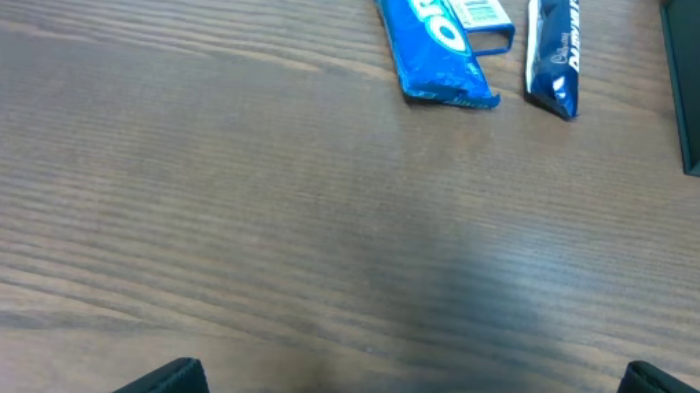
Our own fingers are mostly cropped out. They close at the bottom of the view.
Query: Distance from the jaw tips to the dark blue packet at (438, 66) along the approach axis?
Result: 0.196 m
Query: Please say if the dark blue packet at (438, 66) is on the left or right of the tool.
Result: right
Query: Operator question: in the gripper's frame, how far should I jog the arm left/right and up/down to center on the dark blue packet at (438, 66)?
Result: 0.017 m right, then 0.042 m up
